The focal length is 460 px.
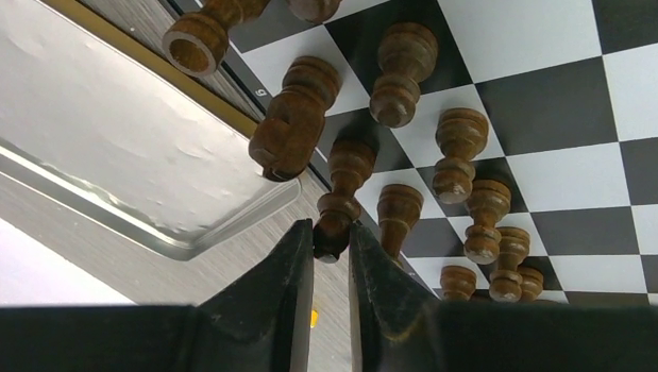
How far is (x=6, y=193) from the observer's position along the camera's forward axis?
1.190ft

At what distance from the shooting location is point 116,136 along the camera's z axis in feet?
0.77

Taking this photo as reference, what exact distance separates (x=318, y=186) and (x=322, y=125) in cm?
9.1

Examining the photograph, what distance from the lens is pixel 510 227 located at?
6.92 inches

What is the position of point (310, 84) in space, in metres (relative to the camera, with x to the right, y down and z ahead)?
(-0.005, -0.030, 0.133)

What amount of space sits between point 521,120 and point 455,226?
0.220 feet

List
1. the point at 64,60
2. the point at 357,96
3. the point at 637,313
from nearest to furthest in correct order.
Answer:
the point at 637,313 → the point at 357,96 → the point at 64,60

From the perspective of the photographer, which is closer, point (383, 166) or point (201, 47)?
point (201, 47)

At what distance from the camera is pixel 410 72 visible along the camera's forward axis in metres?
0.11

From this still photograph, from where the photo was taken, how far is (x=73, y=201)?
313 mm

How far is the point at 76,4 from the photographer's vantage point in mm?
166

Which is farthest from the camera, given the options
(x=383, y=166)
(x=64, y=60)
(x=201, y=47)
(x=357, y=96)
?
(x=64, y=60)

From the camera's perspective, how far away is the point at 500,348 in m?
0.03

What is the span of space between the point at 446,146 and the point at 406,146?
0.02m

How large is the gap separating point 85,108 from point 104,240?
0.20 metres

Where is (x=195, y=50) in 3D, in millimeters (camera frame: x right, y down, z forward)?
(-31, -32, 107)

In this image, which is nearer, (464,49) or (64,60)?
(464,49)

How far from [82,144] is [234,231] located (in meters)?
0.10

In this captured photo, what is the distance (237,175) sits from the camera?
23.2 cm

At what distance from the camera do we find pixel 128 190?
28.7 centimetres

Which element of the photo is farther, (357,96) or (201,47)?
(357,96)

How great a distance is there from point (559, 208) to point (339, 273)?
0.17 m

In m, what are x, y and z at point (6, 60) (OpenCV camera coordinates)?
(-0.146, -0.057, 0.207)
